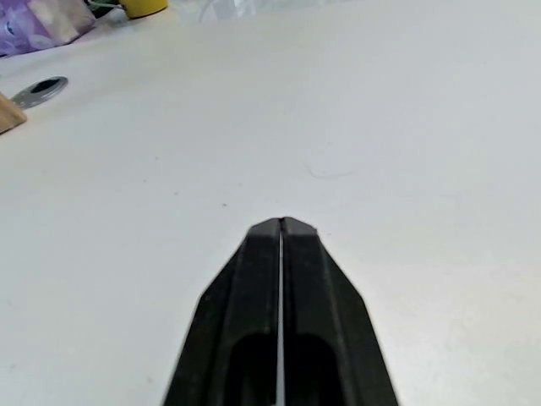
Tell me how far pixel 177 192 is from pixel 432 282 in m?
0.13

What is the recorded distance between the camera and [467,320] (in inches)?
3.31

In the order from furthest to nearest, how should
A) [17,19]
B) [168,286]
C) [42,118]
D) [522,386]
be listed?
[17,19], [42,118], [168,286], [522,386]

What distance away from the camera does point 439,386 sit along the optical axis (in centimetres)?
7.4

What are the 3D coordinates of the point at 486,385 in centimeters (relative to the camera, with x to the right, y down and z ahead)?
(6.1, 4.9, 7.3)

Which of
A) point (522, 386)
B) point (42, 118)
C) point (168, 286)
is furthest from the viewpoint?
point (42, 118)

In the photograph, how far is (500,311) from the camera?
0.277 ft

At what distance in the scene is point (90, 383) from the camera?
3.46 inches

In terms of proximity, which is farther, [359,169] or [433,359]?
[359,169]

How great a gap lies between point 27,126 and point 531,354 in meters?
0.35

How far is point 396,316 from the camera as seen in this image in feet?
0.29

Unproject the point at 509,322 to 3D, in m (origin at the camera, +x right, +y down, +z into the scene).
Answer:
(0.076, 0.034, 0.082)

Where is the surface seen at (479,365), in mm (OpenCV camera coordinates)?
(61, 45, 76)

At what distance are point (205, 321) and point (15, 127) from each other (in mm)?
291

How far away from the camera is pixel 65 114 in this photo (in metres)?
0.23

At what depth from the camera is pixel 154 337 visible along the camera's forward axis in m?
0.09

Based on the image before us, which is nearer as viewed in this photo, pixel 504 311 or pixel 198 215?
pixel 504 311

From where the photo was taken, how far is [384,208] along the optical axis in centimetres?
11.6

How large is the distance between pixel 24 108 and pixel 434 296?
366 millimetres

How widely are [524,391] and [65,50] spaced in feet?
1.79

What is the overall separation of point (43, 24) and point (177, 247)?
0.48m

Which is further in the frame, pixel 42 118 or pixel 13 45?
pixel 13 45

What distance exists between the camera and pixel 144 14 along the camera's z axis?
1.356ft
